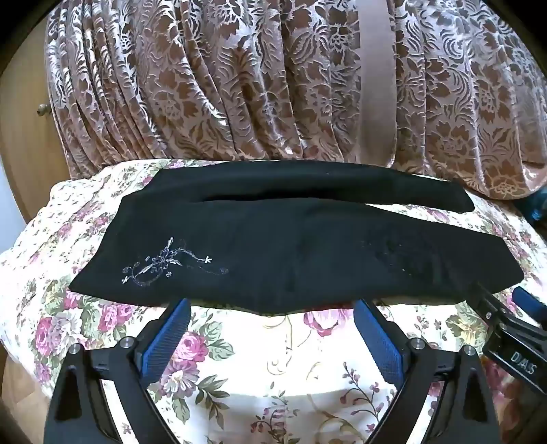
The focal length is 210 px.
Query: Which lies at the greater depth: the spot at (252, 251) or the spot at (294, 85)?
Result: The farther one is the spot at (294, 85).
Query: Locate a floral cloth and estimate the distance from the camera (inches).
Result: (274, 369), 6 inches
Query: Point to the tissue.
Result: I'd need a view that shows the tissue, and this one doesn't.
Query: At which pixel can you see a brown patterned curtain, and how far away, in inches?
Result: (239, 75), 15 inches
